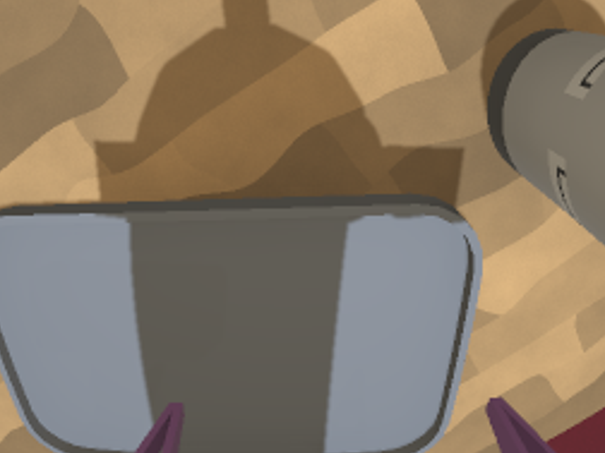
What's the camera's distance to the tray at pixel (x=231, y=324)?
approx. 21.2 cm
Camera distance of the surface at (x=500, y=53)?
approx. 17.1 cm
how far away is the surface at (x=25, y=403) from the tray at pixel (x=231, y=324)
approx. 12.6 cm
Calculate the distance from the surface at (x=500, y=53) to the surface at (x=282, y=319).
approx. 13.8 cm
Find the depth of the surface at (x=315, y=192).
approx. 19.2 cm
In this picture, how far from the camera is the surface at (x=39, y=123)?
approx. 17.4 cm
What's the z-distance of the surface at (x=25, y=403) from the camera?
approx. 22.7 cm
